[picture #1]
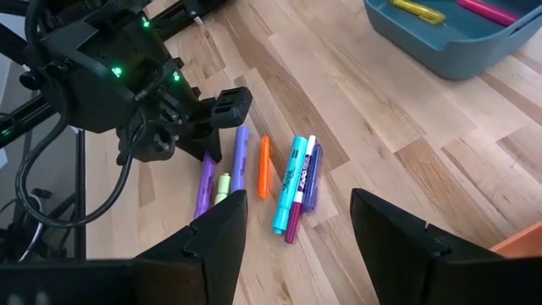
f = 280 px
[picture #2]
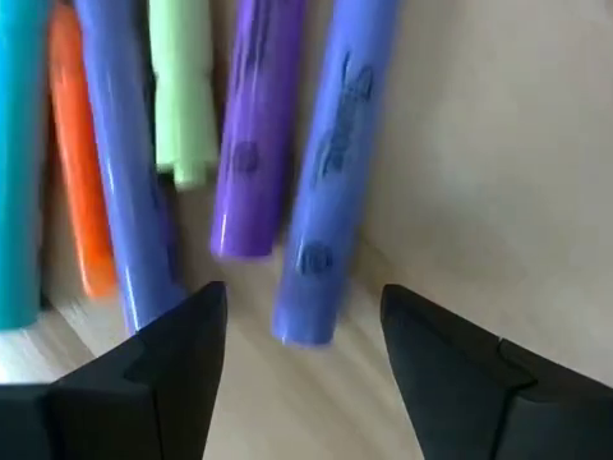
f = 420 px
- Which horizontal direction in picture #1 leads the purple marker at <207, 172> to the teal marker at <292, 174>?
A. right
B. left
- A
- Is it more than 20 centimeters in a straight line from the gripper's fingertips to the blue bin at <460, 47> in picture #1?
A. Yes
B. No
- A
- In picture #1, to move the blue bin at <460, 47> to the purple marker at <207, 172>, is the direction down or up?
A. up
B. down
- B
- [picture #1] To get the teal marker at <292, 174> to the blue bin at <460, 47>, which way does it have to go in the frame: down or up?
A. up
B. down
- A
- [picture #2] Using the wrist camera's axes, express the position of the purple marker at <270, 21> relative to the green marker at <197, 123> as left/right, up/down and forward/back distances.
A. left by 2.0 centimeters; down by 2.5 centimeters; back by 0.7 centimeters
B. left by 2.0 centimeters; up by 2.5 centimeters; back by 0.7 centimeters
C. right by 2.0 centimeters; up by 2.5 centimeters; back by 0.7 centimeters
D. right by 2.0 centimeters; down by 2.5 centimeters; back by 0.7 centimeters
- C
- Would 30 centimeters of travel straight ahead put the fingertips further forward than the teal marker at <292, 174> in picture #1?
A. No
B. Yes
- B
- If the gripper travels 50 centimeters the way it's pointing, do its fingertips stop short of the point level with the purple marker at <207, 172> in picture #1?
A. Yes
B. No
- B
